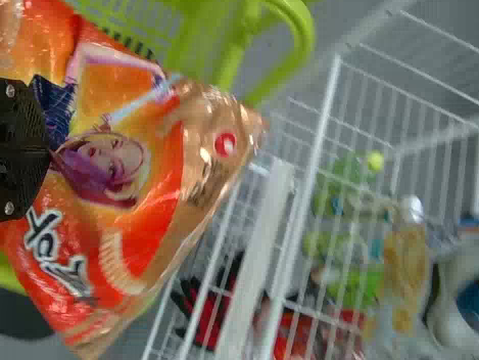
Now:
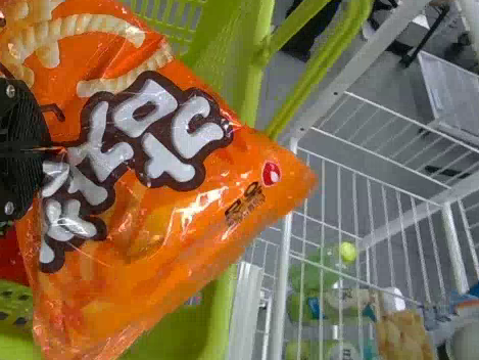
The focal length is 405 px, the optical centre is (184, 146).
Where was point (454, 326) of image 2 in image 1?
[451, 249]
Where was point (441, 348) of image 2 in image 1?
[436, 264]
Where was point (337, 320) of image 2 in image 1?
[354, 219]
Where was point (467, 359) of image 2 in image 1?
[454, 275]
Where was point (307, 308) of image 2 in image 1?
[329, 204]
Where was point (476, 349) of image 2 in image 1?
[465, 269]
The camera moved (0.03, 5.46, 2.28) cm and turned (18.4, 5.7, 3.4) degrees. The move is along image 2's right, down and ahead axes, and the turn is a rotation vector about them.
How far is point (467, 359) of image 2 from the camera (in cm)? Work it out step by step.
In image 1: (454, 275)
Lens distortion: small
Without the rotation = (454, 275) rotated by (-18.4, -5.7, -3.4) degrees = (448, 407)
Disparity in y = 407 − 359 = 48 px
Pixels from centre = 407 − 146 = 261 px
Depth = (focal length × move down − pixels from centre × move ahead) ÷ disparity = (405 × 5.46 − 261 × 2.28) ÷ 48 = (2211.3 − 595.08) ÷ 48 = 1616.22 ÷ 48 = 33.7 cm
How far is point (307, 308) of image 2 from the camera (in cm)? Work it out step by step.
In image 1: (329, 204)
Lens distortion: small
Without the rotation = (329, 204) rotated by (-18.4, -5.7, -3.4) degrees = (304, 335)
Disparity in y = 335 − 308 = 27 px
Pixels from centre = 335 − 146 = 189 px
Depth = (focal length × move down − pixels from centre × move ahead) ÷ disparity = (405 × 5.46 − 189 × 2.28) ÷ 27 = (2211.3 − 430.92) ÷ 27 = 1780.38 ÷ 27 = 65.9 cm
